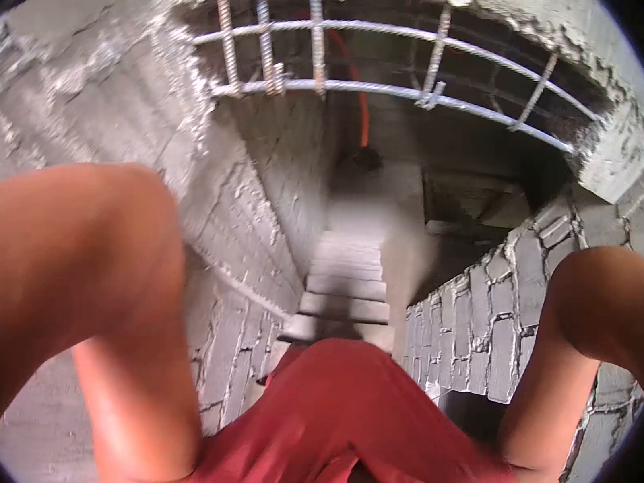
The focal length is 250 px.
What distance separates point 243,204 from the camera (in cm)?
61.9

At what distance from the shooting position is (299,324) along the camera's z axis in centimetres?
155.8

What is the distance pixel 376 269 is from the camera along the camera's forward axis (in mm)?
2288

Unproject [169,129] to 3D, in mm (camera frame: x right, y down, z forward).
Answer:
(-212, -158, 272)

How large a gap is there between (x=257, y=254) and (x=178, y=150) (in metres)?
0.503

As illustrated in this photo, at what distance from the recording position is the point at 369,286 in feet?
6.479

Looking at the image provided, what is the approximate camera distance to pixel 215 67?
0.309 meters

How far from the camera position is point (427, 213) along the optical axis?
11.055 feet

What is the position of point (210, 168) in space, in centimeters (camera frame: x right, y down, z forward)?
(-21.7, -14.3, 43.3)

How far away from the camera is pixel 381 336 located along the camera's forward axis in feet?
5.295

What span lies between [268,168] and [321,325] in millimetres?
1179

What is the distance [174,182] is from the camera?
316 millimetres

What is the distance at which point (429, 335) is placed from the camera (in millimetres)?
1791

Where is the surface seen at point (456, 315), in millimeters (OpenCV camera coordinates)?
(895, 485, 1399)

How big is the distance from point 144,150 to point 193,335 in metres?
0.474

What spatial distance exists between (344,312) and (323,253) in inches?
32.33
